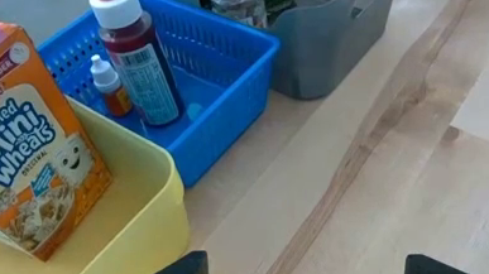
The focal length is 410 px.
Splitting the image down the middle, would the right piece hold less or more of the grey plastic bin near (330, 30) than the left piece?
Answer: More.
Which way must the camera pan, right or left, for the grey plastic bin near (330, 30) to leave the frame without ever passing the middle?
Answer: Left.
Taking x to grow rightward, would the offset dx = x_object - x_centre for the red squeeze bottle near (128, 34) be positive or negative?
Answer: Negative.
